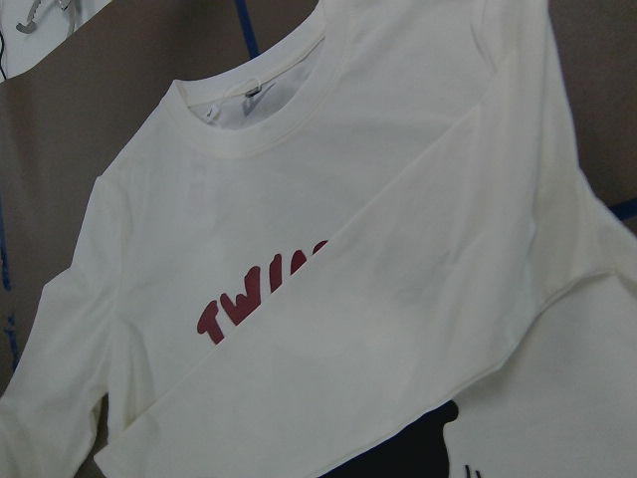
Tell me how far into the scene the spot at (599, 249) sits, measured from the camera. 27.8 cm
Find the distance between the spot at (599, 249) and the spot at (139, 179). 40.2 cm
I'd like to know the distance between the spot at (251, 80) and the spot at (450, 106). 18.1 cm
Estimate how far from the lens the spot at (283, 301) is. 37.2 cm
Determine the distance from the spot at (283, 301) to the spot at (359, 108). 16.5 cm
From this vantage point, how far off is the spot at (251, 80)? 41.1 cm
